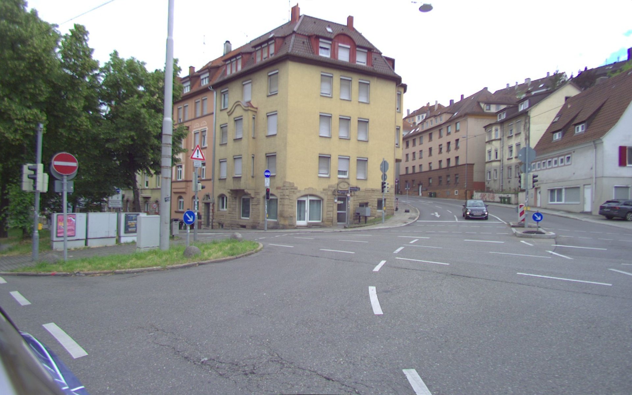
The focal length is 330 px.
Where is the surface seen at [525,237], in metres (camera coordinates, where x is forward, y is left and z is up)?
(14.11, -9.23, -1.70)

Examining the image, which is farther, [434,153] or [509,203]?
[434,153]

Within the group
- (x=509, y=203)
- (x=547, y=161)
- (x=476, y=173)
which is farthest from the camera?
(x=476, y=173)

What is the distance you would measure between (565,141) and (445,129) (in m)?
29.2

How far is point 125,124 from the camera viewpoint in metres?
17.1

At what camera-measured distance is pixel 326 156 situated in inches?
1045

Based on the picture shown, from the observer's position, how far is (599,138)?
88.1 ft

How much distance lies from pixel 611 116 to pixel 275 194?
2876cm

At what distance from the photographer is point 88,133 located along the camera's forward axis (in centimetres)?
1622

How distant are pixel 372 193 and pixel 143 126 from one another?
18019 millimetres

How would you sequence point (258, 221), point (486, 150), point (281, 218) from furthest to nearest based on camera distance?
1. point (486, 150)
2. point (258, 221)
3. point (281, 218)

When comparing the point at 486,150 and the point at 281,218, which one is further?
the point at 486,150

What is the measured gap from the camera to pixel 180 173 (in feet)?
121

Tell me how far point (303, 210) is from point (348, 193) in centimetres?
464

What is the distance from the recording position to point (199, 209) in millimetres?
33353

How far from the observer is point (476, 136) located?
2116 inches

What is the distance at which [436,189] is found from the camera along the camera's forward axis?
6285 cm

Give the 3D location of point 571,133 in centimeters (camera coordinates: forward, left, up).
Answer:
(3198, -2539, 592)

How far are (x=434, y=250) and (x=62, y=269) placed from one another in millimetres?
10627

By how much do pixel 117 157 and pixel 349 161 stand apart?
1668cm

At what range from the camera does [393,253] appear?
33.3ft

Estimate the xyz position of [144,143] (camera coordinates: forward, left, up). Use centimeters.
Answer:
(1690, 855, 266)
